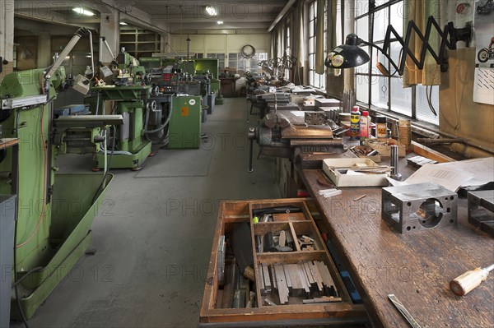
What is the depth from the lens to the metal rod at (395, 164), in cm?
149.8
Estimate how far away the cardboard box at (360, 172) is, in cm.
140.6
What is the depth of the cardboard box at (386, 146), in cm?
190.0
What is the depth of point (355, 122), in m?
2.271
